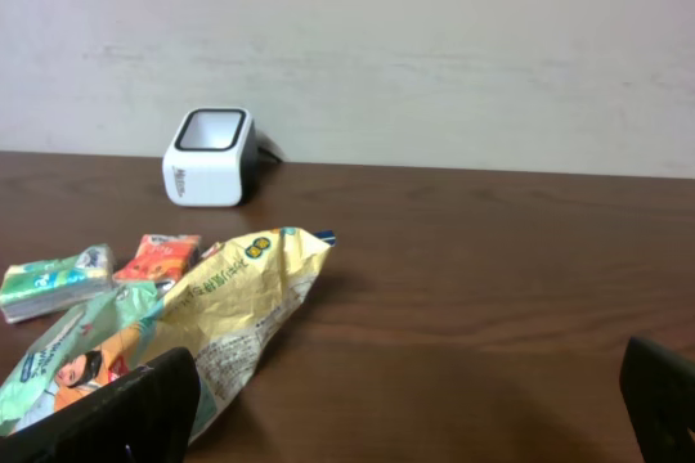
**How far off are the gripper fingertips from the teal packet located at (102, 315), in m? Leave out the unit.**
0.274

